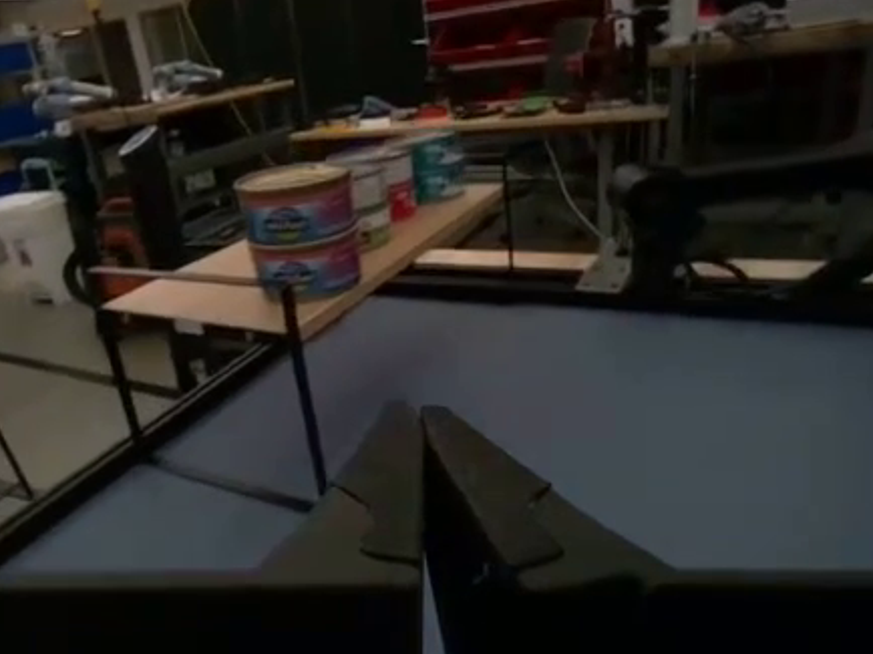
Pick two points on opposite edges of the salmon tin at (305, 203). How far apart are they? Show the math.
Real span ≈ 7.6 cm
Edges: (245, 211), (350, 198)
Span in pixels = sqrt((350 - 245)^2 + (211 - 198)^2) = 106 px
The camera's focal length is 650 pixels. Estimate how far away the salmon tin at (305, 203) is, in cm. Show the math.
Distance from the camera = focal length * real span / span in pixels = 650 * 7.6 / 106 = 46.6 cm
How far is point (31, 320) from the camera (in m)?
3.572
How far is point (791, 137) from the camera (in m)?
3.073
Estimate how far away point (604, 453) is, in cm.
51.0
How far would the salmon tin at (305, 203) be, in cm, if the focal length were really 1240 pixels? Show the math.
Distance from the camera = focal length * real span / span in pixels = 1240 * 7.6 / 106 = 88.9 cm
